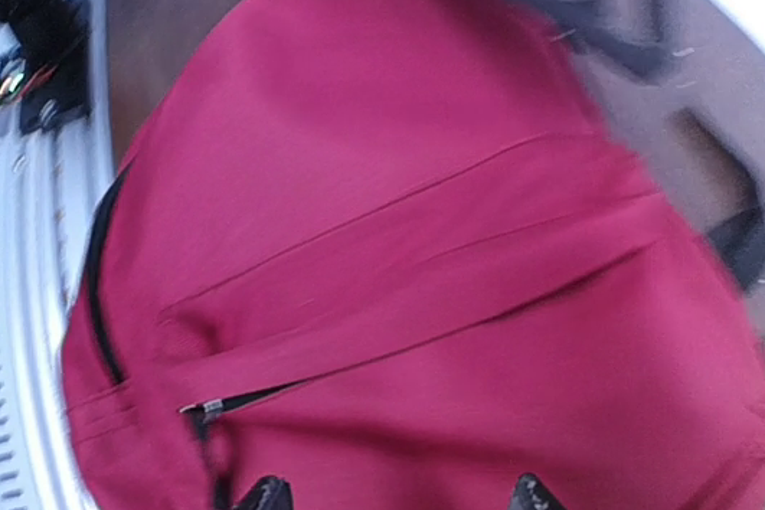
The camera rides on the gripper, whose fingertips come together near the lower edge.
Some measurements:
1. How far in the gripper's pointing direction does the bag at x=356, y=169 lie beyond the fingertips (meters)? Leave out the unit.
0.147
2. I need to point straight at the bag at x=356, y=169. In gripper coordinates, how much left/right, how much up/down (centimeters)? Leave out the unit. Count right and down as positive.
-1.7, -2.8
